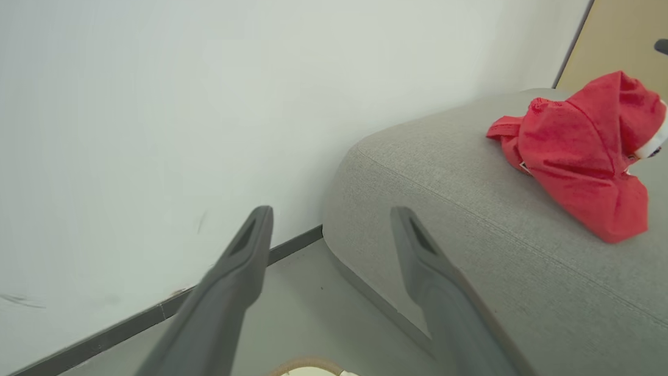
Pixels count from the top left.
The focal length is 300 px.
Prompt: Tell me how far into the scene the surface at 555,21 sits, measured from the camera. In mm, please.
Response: I'd say 1069 mm.

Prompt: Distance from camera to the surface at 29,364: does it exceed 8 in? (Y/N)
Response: Y.

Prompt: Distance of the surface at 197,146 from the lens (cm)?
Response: I'd say 43.1 cm.

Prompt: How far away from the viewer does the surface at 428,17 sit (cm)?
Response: Somewhere near 61.1 cm.

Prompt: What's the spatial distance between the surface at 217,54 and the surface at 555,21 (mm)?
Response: roughly 1313 mm

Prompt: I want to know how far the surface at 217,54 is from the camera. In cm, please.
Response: Somewhere near 38.0 cm.

